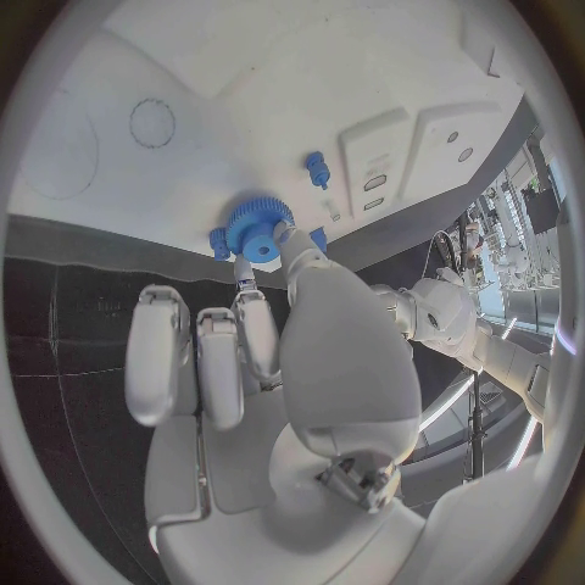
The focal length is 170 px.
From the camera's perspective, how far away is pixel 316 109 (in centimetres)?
6.8

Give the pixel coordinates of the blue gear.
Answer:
(255, 226)

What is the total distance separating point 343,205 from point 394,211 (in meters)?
0.11

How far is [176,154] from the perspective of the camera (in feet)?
0.22

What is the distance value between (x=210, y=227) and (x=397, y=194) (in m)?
0.21

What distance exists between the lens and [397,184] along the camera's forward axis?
14.0 cm

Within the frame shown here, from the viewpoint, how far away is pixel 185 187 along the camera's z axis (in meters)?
0.09

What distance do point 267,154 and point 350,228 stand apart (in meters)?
0.18

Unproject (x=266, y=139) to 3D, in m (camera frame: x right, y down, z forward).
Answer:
(-0.012, -0.072, 0.080)

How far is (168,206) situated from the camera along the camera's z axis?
96mm

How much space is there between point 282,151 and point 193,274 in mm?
191

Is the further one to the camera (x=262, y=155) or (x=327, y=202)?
(x=327, y=202)

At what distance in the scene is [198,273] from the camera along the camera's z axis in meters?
0.22

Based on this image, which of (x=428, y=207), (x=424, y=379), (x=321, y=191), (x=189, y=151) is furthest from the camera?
(x=424, y=379)

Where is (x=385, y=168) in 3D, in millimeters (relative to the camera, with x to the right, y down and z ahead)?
(87, -87, 114)

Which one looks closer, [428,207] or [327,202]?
[327,202]

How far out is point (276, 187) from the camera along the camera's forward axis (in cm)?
12.0

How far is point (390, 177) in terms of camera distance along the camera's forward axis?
0.12 m
